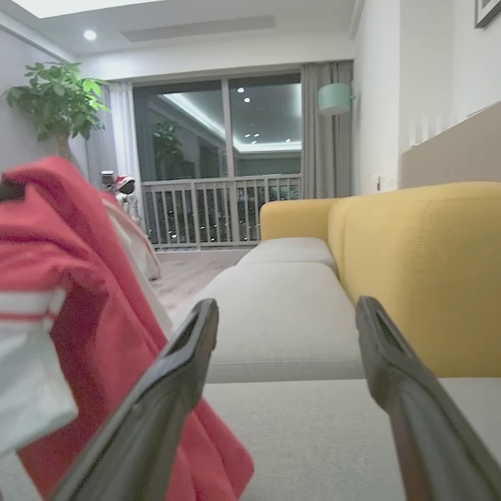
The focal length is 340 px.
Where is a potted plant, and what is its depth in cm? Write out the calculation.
Pixel: (60, 94)
Endpoints: (37, 132), (82, 75)
Span in the image = √((82 − 37)² + (132 − 75)²) = 73 px
True span ≈ 68.1 cm
Depth = focal length × true span ÷ span in the image = 340 × 68.1 ÷ 73 = 317.2 cm
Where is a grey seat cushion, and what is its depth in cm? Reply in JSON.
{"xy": [289, 335], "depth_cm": 79.1}
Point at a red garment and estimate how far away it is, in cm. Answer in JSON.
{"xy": [32, 244], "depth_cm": 16.8}
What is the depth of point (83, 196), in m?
0.199
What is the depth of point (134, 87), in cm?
406.9
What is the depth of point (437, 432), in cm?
6.5
